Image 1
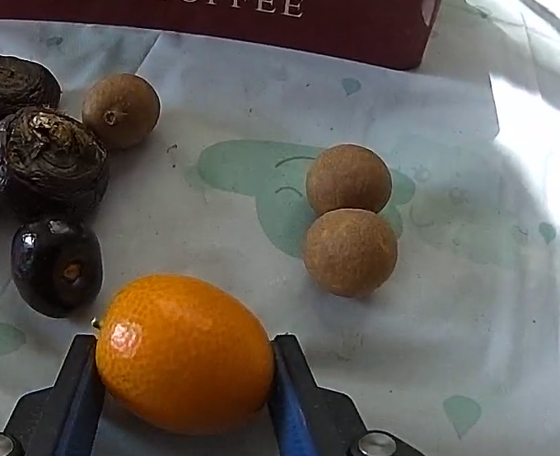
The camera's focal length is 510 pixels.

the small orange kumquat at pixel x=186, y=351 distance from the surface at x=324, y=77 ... 5.2 inches
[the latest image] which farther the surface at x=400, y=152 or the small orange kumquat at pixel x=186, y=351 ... The surface at x=400, y=152
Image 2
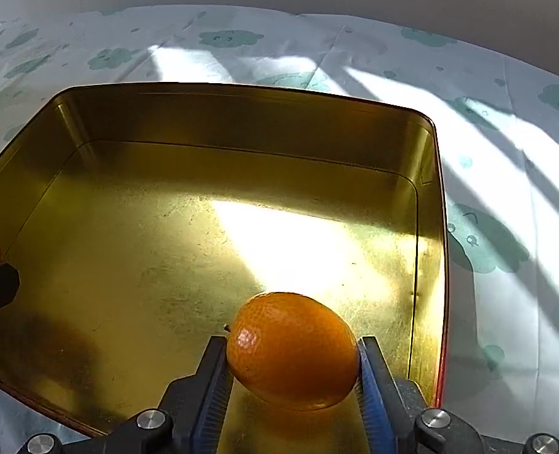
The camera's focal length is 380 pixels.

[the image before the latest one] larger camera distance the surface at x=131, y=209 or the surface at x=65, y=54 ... The surface at x=65, y=54
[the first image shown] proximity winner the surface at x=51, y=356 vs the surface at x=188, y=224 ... The surface at x=51, y=356
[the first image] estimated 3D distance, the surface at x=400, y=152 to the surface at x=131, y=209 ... 3.7 inches
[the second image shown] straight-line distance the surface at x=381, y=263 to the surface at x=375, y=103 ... 3.2 inches
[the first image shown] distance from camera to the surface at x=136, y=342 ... 3.8 inches
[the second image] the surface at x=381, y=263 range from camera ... 7.2 inches
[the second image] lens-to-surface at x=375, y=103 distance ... 7.2 inches
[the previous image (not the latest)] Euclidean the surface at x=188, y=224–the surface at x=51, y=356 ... 2.2 inches
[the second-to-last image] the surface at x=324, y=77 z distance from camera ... 7.6 inches
